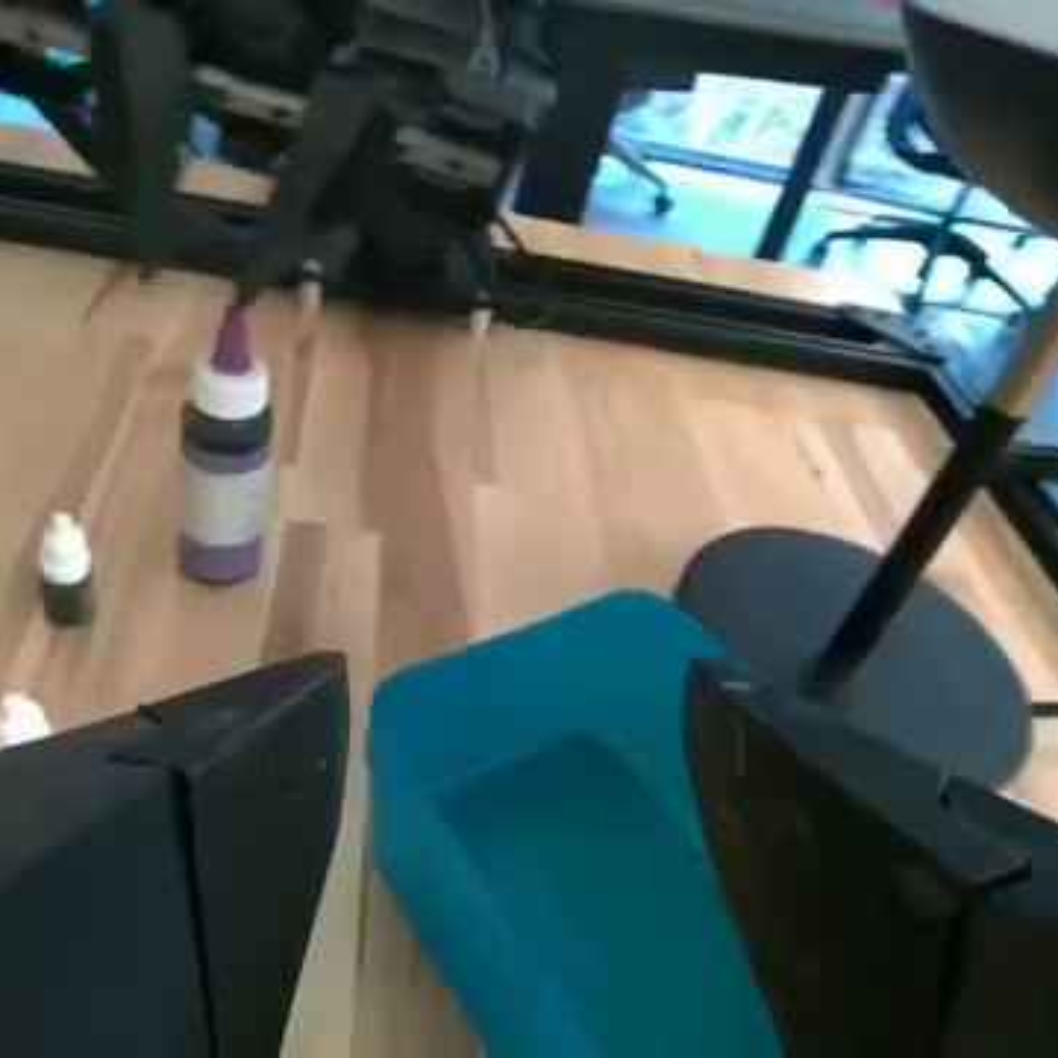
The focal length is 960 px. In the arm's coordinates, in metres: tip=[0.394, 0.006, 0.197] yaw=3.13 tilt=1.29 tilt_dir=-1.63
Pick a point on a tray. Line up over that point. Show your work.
Tray: pixel (598, 824)
Spot straight below the gripper: below the picture
Offset right in the picture ~ 0.076 m
Offset up in the picture ~ 0.130 m
Picture right, in the arm's axes = (cos(yaw), sin(yaw)) = (cos(3.13), sin(3.13)) = (-1.000, 0.012)
Picture up, in the arm's axes = (-sin(yaw), cos(yaw)) = (-0.012, -1.000)
Move = offset right * picture right + offset up * picture up = 0.076 * (-1.000, 0.012) + 0.130 * (-0.012, -1.000) = (-0.078, -0.129) m
Goal = tip + move = (0.394, 0.006) + (-0.078, -0.129) = (0.316, -0.123) m
Length of the move = sqrt((-0.078)**2 + (-0.129)**2) = 0.151 m
Already lined up (within 0.02 m)? 0.151 >= 0.02, so no
